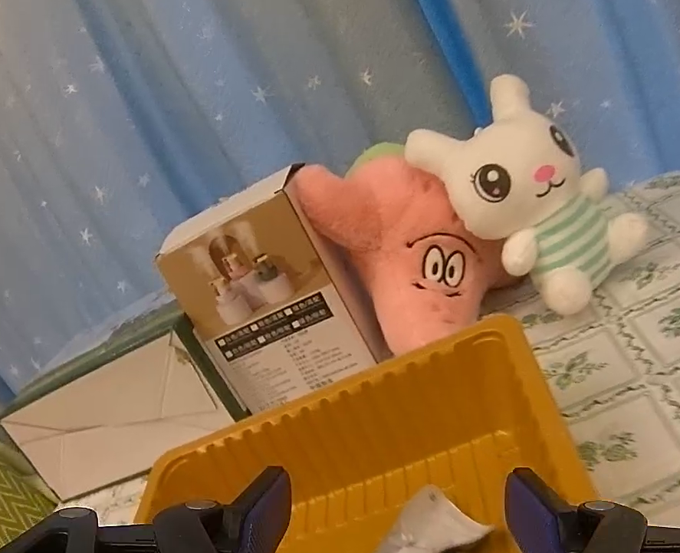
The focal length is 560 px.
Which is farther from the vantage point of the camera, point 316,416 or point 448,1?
point 448,1

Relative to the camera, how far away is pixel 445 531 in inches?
10.79

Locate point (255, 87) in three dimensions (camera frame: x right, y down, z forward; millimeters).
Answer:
(-114, -250, 728)

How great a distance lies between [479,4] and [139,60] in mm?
504

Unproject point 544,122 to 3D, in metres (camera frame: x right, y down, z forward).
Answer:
(0.159, -0.126, 0.427)

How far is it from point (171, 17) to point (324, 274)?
0.463 metres

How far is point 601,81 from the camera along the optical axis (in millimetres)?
557

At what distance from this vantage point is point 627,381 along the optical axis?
1.070 feet

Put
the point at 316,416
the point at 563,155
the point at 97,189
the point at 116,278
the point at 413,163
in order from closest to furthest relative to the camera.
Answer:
the point at 316,416 < the point at 563,155 < the point at 413,163 < the point at 97,189 < the point at 116,278

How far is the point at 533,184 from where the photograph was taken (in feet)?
1.347

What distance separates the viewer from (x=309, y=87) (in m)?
0.704

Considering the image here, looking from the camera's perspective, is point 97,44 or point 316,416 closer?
point 316,416

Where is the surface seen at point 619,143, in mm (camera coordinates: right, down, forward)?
(310, -158, 582)

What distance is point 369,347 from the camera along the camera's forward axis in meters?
0.499

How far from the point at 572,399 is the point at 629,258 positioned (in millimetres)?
155

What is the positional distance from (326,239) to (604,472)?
0.300 meters

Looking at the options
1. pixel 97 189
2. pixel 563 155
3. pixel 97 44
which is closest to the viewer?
pixel 563 155

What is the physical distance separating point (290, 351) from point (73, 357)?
0.271 m

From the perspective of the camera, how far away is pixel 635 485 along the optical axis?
0.840ft

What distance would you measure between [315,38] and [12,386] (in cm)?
106.3

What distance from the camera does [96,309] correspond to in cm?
99.0

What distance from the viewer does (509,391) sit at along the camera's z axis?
1.034 ft

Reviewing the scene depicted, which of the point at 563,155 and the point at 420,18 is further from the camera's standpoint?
the point at 420,18
